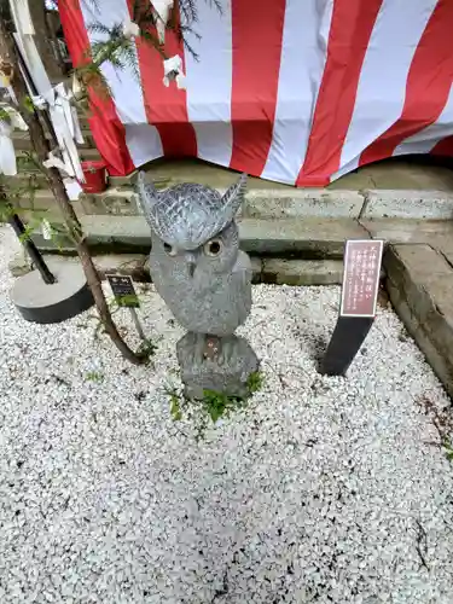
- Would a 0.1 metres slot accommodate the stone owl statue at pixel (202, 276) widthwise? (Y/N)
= N
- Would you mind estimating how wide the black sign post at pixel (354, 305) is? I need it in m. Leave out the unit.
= 0.12
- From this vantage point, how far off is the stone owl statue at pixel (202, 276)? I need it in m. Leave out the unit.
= 1.18
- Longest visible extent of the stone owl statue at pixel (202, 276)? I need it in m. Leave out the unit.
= 0.60
